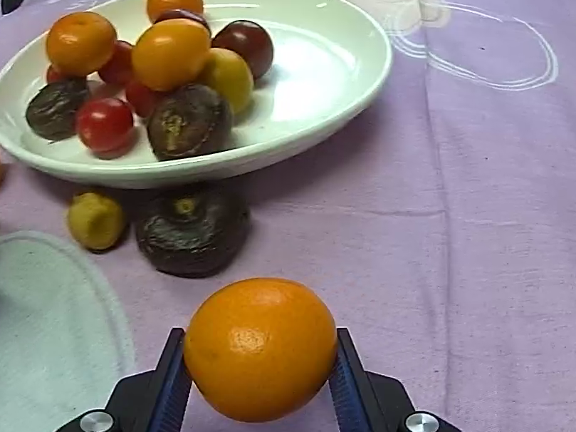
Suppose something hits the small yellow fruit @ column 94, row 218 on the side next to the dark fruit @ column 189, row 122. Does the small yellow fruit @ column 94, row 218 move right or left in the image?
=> left
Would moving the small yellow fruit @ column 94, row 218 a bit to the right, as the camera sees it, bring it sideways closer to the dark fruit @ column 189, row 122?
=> yes
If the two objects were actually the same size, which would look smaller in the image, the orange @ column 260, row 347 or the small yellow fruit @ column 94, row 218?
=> the small yellow fruit
